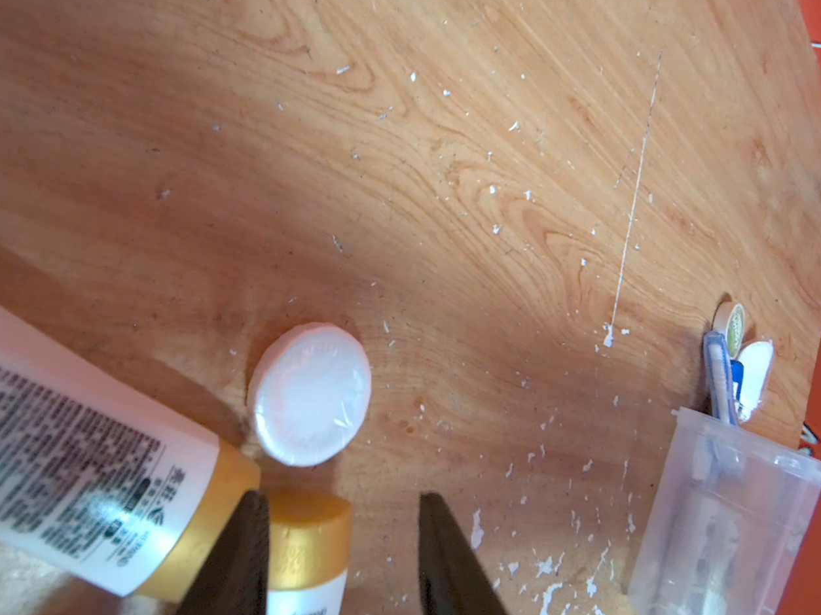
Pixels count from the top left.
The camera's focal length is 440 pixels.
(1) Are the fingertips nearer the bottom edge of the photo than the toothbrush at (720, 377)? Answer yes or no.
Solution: Yes.
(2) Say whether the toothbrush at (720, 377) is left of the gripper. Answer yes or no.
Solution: No.
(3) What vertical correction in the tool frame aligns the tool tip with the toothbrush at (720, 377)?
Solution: 14.5 cm down.
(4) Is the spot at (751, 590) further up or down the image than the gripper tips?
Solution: Down.
